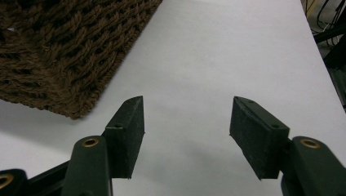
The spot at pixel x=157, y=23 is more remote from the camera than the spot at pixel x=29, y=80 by 125 millimeters.
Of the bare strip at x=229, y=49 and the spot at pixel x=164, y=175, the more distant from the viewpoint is the bare strip at x=229, y=49.
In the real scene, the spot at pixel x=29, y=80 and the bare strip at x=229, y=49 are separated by 183 millimeters, point to point.
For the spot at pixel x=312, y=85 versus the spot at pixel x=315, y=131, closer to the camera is the spot at pixel x=315, y=131.
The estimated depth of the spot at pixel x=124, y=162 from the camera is 71 millimeters.
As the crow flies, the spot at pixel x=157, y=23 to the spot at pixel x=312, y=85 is 186 millimeters.
